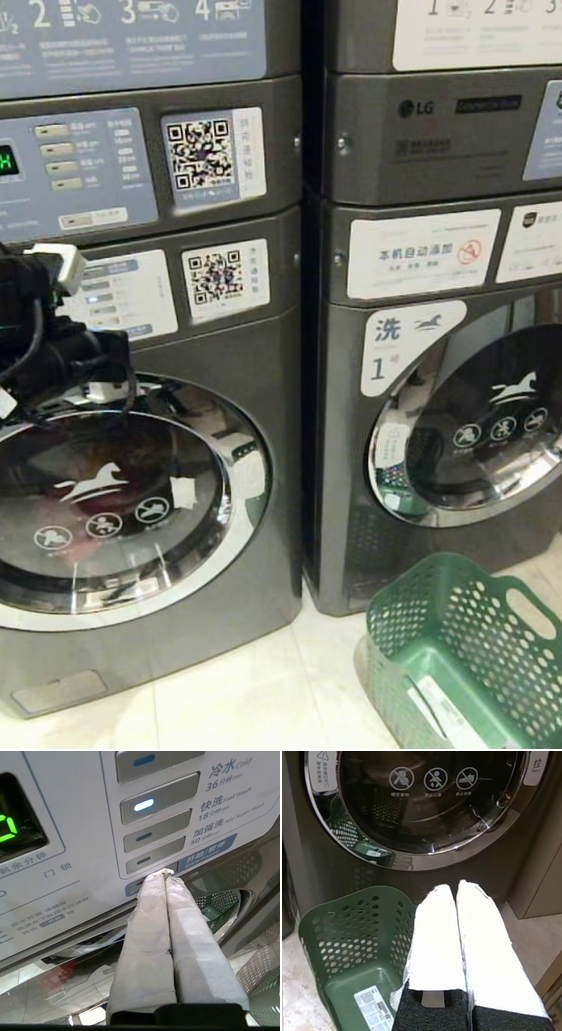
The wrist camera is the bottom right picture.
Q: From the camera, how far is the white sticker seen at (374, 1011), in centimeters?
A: About 96.6 cm.
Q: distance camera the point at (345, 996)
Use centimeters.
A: About 98.8 cm.
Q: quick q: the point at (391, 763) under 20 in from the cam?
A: No.
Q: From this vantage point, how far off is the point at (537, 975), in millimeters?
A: About 1081 mm.
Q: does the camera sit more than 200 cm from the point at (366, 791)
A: No.
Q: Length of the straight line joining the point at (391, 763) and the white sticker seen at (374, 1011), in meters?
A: About 0.641 m.
